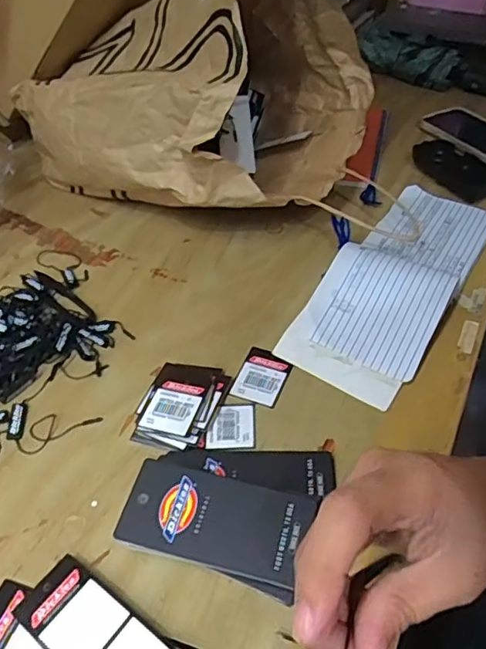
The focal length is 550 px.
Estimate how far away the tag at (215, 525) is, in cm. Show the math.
Edges: (128, 496), (299, 544)
True span ≈ 10.3 cm
Span in pixels = sqrt((299 - 128)^2 + (544 - 496)^2) = 178 px
Distance from the camera = focal length * true span / span in pixels = 550 * 10.3 / 178 = 31.8 cm
